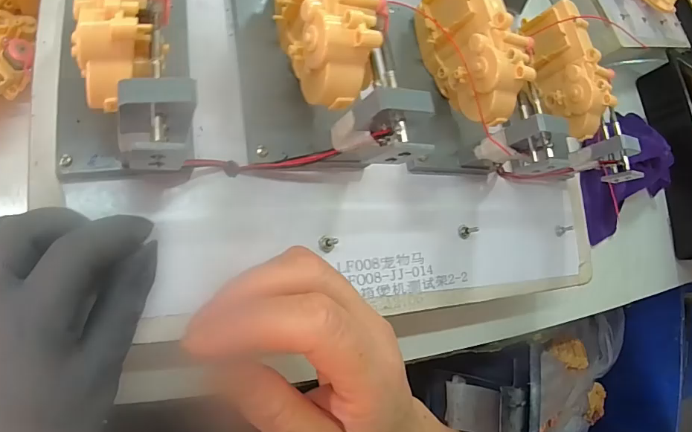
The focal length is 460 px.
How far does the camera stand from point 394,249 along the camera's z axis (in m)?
0.268

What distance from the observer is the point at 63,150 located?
7.41 inches

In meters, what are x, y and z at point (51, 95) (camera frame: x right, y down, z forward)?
(-0.145, -0.067, 0.193)

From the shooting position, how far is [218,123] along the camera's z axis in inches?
9.26

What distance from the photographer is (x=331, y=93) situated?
0.201m

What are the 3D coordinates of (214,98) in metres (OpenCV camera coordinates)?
(-0.069, -0.065, 0.237)

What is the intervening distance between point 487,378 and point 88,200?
1.749 feet

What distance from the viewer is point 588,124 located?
0.283m

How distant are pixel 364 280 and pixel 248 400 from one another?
0.118 m

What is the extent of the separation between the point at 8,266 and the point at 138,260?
5.8 centimetres

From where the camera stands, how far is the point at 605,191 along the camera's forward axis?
0.469 m

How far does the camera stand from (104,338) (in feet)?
0.549

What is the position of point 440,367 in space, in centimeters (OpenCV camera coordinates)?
(15.5, 22.9, 68.1)

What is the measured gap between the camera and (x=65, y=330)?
149mm

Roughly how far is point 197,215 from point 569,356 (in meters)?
0.819

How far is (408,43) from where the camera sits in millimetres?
292
